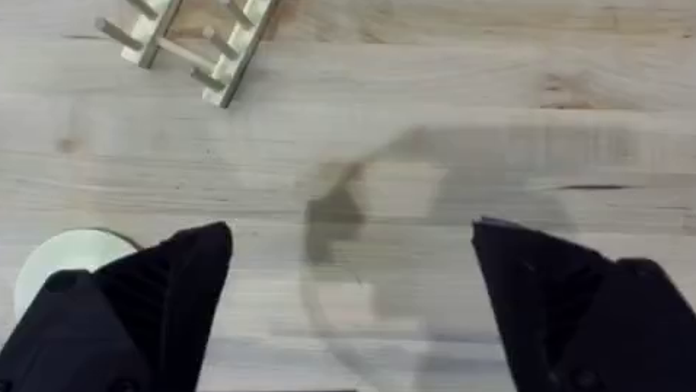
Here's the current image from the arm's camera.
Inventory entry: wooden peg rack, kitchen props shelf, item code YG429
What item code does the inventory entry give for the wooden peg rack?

The item code is YG429.

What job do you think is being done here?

Possibly putting a plate in a rack

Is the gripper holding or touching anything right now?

No, the gripper's jaws are open with nothing between them.

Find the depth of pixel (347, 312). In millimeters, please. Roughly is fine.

Approx. 410 millimetres.

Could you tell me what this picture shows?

Two black gripper fingers hover over a pale wood-grain surface with a pegged wooden rack at the top left and a pale round object, likely a plate, at the lower left.

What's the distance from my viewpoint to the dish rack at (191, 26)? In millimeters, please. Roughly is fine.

Approx. 409 millimetres.

